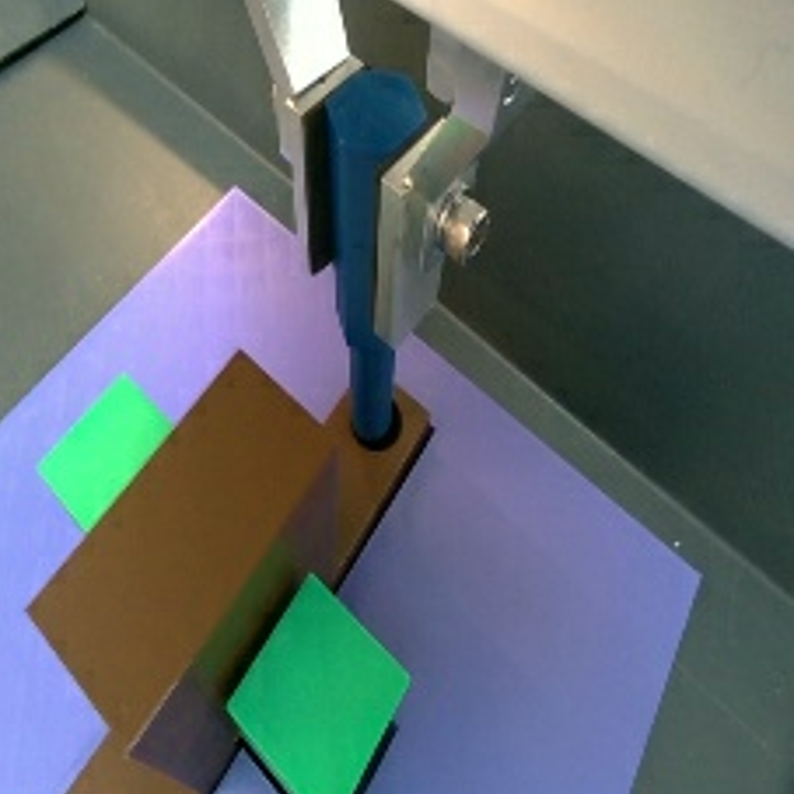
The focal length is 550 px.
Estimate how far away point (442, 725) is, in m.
0.169
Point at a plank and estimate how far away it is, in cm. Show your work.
Pixel: (197, 589)
Edge pixels: (88, 532), (261, 638)
Size in pixels = √((261 − 88)² + (638 − 532)²) = 203 px
Actual size ≈ 4.2 cm
Distance = focal length × actual size / size in pixels = 550 × 4.2 / 203 = 11.4 cm
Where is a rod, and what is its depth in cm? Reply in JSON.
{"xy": [365, 309], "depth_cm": 14.8}
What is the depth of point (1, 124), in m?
0.356
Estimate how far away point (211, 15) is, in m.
0.327
